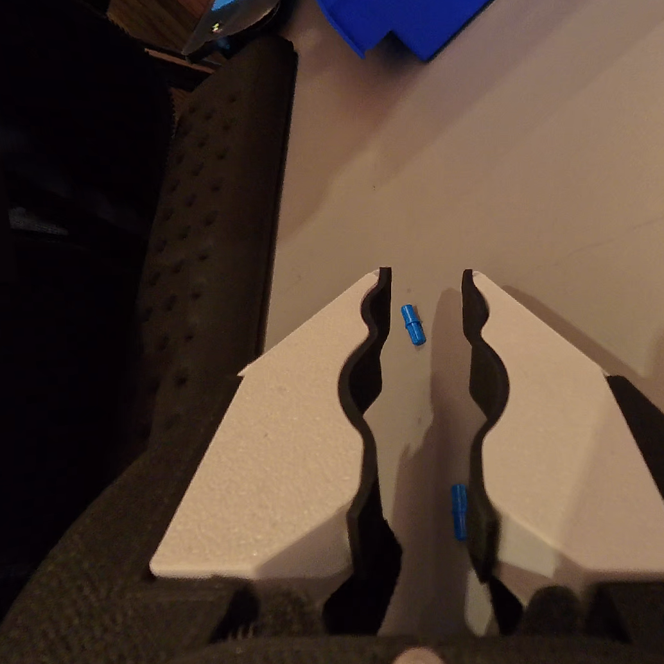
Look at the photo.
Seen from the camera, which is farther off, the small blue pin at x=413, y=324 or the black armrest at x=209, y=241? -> The black armrest
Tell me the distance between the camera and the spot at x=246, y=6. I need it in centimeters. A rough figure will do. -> 36cm
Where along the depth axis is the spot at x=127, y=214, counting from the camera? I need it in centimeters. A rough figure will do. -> 34cm
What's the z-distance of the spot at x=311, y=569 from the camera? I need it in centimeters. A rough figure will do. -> 7cm
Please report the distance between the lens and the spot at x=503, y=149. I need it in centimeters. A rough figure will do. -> 19cm
